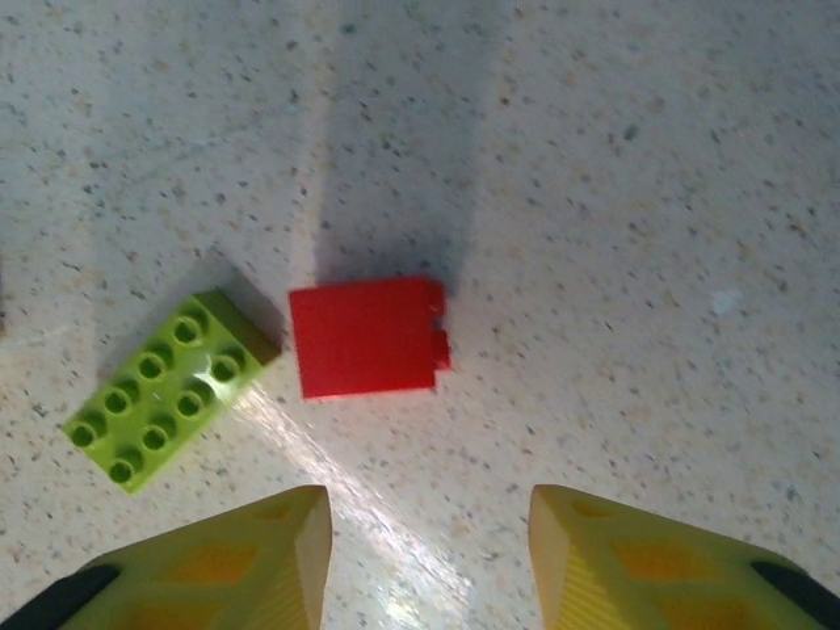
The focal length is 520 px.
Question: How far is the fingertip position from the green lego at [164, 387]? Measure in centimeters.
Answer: 10.5 centimetres

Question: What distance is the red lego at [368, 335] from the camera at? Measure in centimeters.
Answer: 14.2 centimetres

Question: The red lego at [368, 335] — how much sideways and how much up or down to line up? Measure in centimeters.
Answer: 1.6 centimetres to the left, 0.6 centimetres up

